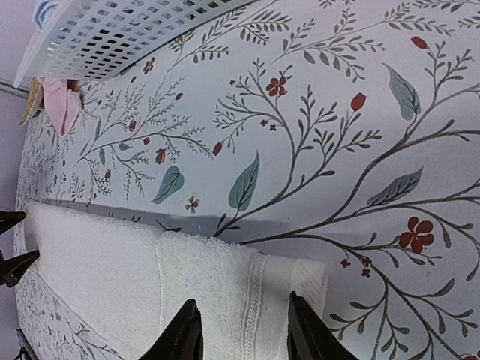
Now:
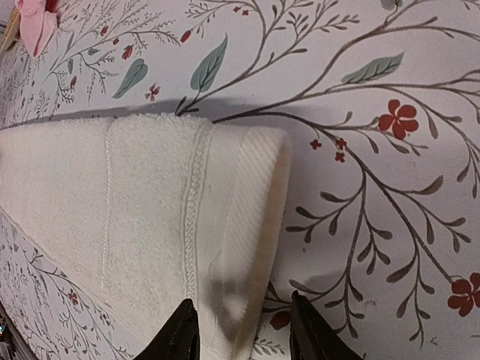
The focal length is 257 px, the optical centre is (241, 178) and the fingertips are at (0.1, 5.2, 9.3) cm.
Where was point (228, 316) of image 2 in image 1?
out of view
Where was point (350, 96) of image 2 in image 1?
[375, 218]
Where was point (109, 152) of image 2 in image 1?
[160, 262]
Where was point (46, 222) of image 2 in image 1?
[95, 305]
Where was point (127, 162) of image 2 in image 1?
[179, 273]
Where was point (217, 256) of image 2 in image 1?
[273, 356]
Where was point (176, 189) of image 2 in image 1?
[236, 309]
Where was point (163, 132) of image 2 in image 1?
[216, 257]
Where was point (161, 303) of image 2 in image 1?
out of view
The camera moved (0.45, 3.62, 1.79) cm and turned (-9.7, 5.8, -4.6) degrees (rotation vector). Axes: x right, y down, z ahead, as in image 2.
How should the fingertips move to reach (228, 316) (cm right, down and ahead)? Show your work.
Same point in image 1: out of view, so can't triangulate
Depth: about 9.8 cm
Right of the camera: about -0.5 cm
Down from the camera: about 5.8 cm
Offset = (right, down, depth) - fingertips = (-0.5, 5.8, 9.8) - (0.1, 5.2, 9.3) = (-0.6, 0.6, 0.5) cm
Between the fingers? yes
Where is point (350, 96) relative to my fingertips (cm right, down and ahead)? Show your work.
Same point in image 1: (375, 218)
Lens distortion: too large to triangulate
Depth: about 9.1 cm
Right of the camera: about 4.3 cm
Down from the camera: about -3.2 cm
Offset = (right, down, depth) - fingertips = (4.3, -3.2, 9.1) - (0.1, 5.2, 9.3) = (4.2, -8.4, -0.2) cm
Between the fingers? no
